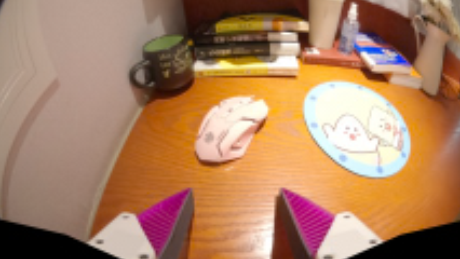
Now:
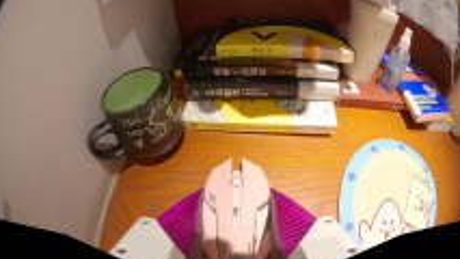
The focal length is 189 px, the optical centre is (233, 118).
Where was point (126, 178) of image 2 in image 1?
[150, 107]
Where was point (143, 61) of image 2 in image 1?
[164, 37]
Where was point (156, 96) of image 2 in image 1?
[180, 44]
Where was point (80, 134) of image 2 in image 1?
[125, 67]
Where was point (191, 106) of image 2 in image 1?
[198, 62]
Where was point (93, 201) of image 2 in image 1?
[123, 119]
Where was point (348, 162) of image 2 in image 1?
[310, 91]
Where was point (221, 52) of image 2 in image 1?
[218, 29]
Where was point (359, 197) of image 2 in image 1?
[320, 109]
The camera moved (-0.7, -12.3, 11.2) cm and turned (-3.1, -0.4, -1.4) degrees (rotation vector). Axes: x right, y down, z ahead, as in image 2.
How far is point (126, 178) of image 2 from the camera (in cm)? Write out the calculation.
Same point in image 1: (150, 107)
Lens distortion: too large to triangulate
Depth ~ 21.8 cm
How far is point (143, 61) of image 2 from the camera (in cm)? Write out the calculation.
Same point in image 1: (164, 37)
Lens distortion: too large to triangulate
Depth ~ 27.8 cm
